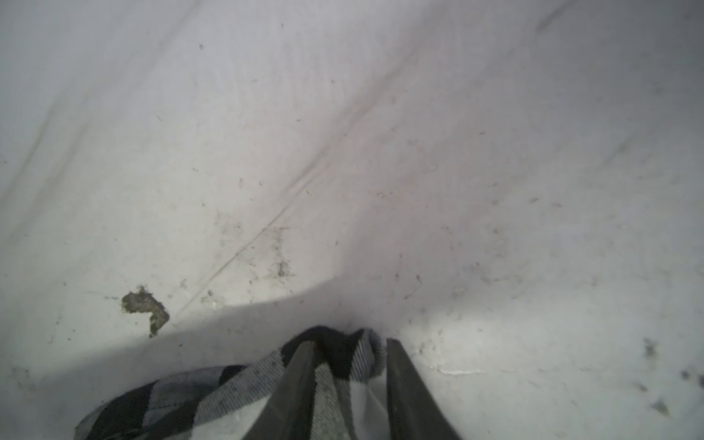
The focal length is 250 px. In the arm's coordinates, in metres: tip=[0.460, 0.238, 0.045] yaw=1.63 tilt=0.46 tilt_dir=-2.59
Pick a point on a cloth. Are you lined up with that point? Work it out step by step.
Cloth: at (204, 404)
Spot straight below the gripper: (355, 328)
Error right in the picture ≈ -0.063 m
Error up in the picture ≈ -0.027 m
Picture right, in the arm's axes = (cos(yaw), sin(yaw)) = (cos(1.63), sin(1.63)) = (-0.059, 0.998)
Picture up, in the arm's axes = (-sin(yaw), cos(yaw)) = (-0.998, -0.059)
Move = error right × picture right + error up × picture up = -0.063 × (-0.059, 0.998) + (-0.027) × (-0.998, -0.059) = (0.031, -0.061) m
Target = tip + move = (0.460, 0.238) + (0.031, -0.061) = (0.491, 0.177) m
Distance to move = √(0.031² + (-0.061)²) = 0.068 m
Lined up (within 0.02 m)? 0.068 ≥ 0.02, so no
